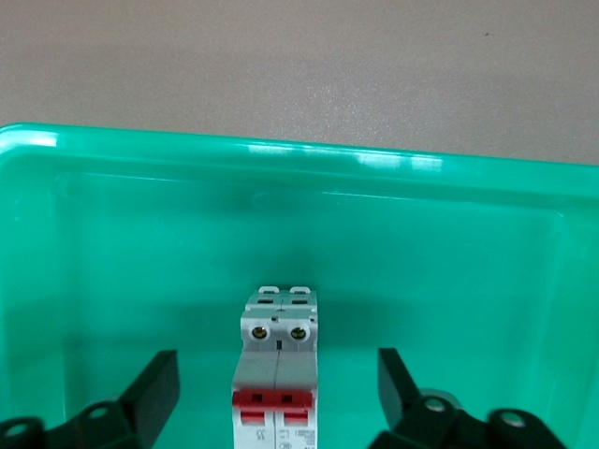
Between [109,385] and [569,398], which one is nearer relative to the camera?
[569,398]

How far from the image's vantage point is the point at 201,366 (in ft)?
0.713

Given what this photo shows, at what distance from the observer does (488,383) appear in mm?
214

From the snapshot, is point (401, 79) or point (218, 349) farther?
point (218, 349)

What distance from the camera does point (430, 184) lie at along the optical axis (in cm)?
16.5

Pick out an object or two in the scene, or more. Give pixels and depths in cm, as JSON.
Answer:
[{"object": "circuit breaker", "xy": [278, 369], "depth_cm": 15.4}]

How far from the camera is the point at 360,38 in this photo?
179mm

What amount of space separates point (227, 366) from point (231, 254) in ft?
0.228

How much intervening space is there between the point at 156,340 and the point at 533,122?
242mm

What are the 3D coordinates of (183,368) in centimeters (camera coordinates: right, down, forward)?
(-7.1, 8.6, 21.8)

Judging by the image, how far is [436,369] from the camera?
0.700 ft

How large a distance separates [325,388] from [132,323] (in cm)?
12.2

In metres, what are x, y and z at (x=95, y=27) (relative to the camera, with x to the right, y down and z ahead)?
(-0.104, -0.100, 0.181)

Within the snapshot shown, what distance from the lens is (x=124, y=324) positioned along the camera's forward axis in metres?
0.214

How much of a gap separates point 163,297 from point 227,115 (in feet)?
0.361

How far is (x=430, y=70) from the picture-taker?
18.1cm

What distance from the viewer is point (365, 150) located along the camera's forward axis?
158mm

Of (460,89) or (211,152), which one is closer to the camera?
(211,152)
